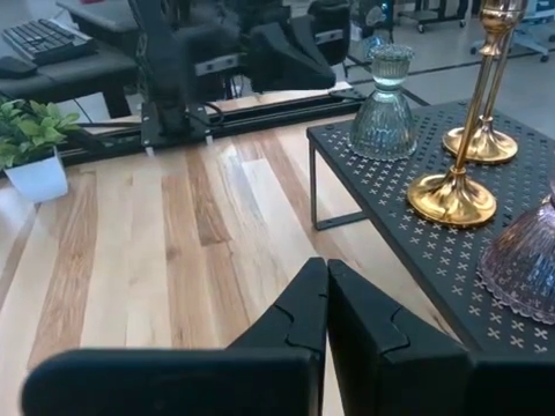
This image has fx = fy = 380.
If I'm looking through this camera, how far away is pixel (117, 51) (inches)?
37.5 inches
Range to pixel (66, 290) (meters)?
0.429 meters
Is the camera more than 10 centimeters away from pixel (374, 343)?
no
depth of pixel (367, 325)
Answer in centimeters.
6.6 centimeters
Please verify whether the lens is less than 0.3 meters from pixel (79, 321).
no
